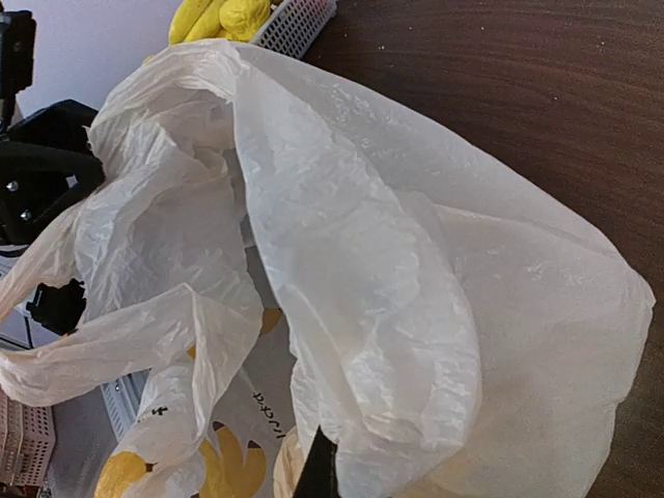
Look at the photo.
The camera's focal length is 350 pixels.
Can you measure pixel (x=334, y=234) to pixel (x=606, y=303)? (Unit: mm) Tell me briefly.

About 163 mm apart.

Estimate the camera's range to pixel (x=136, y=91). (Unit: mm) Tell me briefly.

Around 162 mm.

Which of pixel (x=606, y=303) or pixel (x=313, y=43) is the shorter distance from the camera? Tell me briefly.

Pixel (x=606, y=303), by the look of it.

